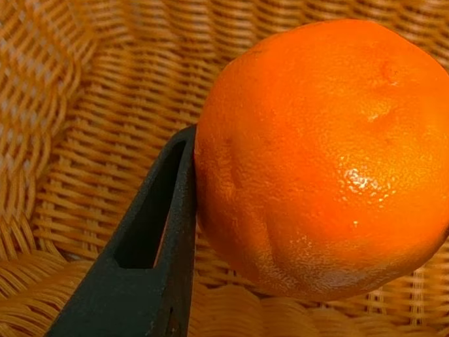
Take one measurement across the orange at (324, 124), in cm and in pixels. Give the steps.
True span ~ 6.3 cm
Edges: (304, 25), (359, 293)
Span in pixels = sqrt((359 - 304)**2 + (293 - 25)**2) = 274 px
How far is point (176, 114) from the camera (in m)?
0.235
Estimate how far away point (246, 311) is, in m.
0.184
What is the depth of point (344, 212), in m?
0.083
